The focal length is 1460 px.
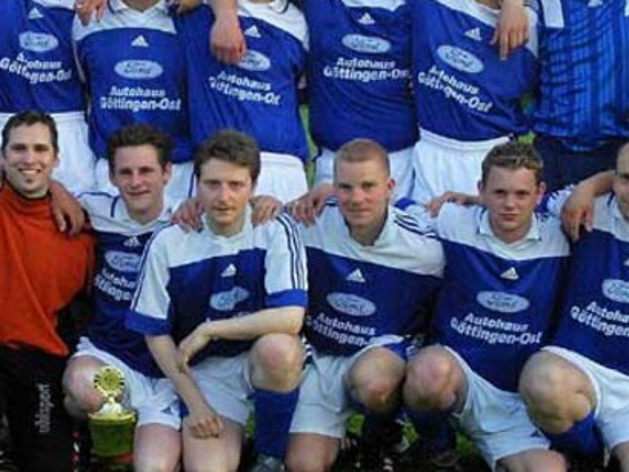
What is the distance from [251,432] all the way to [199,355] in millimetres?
545

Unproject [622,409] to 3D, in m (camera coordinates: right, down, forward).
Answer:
(1.01, 0.57, 4.89)

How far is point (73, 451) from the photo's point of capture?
4846 millimetres

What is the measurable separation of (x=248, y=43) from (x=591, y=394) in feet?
6.18

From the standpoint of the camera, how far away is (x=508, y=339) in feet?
16.4

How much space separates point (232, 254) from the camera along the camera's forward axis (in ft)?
16.2

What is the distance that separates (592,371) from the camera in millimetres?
4918

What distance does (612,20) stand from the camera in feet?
17.6

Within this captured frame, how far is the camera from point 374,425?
4976 millimetres

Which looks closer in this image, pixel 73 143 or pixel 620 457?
pixel 620 457

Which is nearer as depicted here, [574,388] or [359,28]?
[574,388]

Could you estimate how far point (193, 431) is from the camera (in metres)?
4.85

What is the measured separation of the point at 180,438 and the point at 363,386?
651 mm

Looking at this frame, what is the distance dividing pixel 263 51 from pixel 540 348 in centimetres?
158

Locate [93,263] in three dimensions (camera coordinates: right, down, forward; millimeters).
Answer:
(-795, 100, 5208)

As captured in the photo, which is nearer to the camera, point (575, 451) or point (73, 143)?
point (575, 451)

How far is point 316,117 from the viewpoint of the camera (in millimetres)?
5779

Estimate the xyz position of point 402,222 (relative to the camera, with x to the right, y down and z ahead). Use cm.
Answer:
(30, -5, 502)

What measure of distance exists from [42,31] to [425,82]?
152 centimetres

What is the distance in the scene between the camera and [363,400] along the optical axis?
192 inches

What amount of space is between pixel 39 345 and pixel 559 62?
7.06 feet
